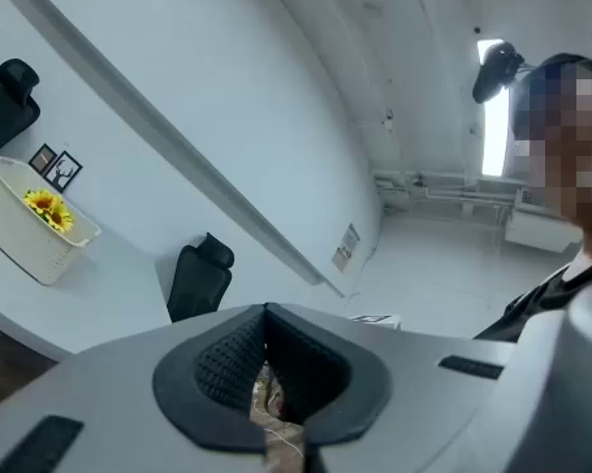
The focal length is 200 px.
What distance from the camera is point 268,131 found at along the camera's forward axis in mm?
1286

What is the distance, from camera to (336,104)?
174.2cm

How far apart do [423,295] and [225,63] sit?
9.749ft

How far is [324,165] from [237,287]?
1.349m

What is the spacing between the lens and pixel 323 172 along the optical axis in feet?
5.861

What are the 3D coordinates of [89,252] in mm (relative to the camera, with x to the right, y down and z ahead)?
(-761, 86, 499)

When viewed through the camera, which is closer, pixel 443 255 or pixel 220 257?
pixel 220 257

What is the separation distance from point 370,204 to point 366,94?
1.384m

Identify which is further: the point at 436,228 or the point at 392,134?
the point at 436,228

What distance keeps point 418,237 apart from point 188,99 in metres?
3.016

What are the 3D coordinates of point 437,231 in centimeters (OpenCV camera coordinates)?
(196.1, -2.3, 248.6)

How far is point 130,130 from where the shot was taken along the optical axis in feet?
2.563

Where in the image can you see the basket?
(18, 230)

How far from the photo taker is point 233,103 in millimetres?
1048

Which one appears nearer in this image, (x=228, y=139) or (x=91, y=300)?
(x=91, y=300)

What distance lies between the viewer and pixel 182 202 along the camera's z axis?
111.7cm

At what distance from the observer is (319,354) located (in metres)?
0.076

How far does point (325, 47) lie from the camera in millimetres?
1343
